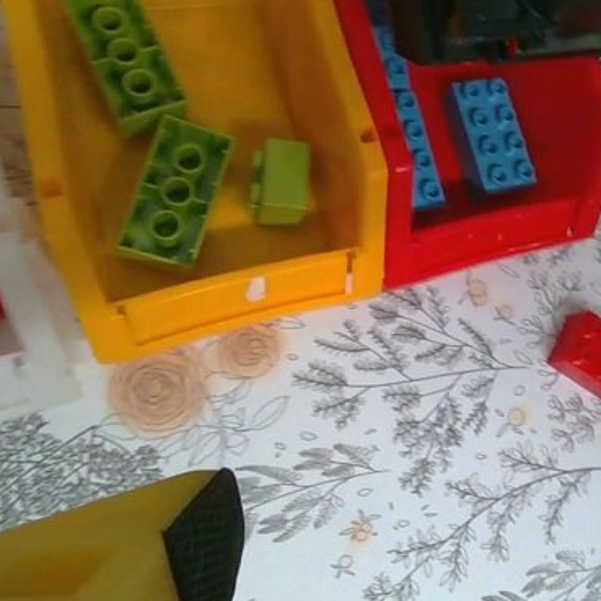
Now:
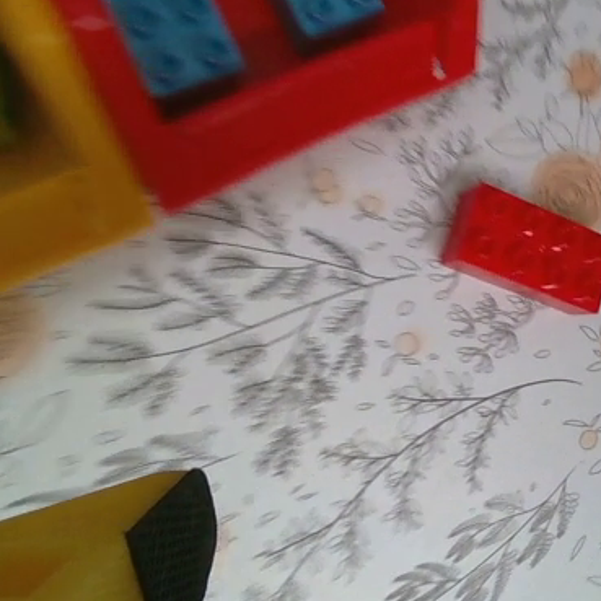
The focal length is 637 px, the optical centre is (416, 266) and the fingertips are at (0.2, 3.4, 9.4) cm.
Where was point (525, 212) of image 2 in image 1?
out of view
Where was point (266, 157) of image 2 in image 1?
[458, 264]
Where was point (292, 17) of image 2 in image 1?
[478, 177]
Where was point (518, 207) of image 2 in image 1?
out of view
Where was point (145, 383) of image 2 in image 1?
[339, 404]
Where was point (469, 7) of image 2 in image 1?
out of view
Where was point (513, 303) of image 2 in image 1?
[594, 404]
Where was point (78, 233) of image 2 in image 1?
[337, 291]
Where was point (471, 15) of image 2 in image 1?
out of view
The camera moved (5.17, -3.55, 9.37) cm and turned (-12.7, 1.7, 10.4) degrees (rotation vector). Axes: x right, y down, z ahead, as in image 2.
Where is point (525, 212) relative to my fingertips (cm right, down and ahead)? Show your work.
Same point in image 1: out of view, so can't triangulate
Depth by eye ~ 24.2 cm
Right of the camera = (x - centre x) * depth / focal length = (525 - 416) * 24.2 / 637 = 4.1 cm
Down from the camera = (y - centre y) * depth / focal length = (212 - 266) * 24.2 / 637 = -2.1 cm
Offset = (right, down, depth) - fingertips = (4.1, -2.1, 24.2) - (0.2, 3.4, 9.4) = (3.9, -5.5, 14.8) cm
Between the fingers? no
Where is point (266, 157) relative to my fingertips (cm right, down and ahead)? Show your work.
Same point in image 1: (458, 264)
Lens distortion: small
With the camera's turn undone = (458, 264) rotated by (12.7, -1.7, -10.4) degrees = (426, 115)
Parallax in x = 426 - 266 = 160 px
Pixels from centre = 426 - 416 = 10 px
Depth = (focal length * move right - pixels from centre * move ahead) / parallax = (637 * 5.17 - 10 * 9.37) / 160 = (3293.29 - 93.7) / 160 = 3199.59 / 160 = 20.0 cm
Right of the camera = (x - centre x) * depth / focal length = (266 - 416) * 20.0 / 637 = -4.7 cm
Down from the camera = (y - centre y) * depth / focal length = (157 - 266) * 20.0 / 637 = -3.4 cm
Offset = (right, down, depth) - fingertips = (-4.7, -3.4, 20.0) - (0.2, 3.4, 9.4) = (-4.9, -6.8, 10.6) cm
Between the fingers? no
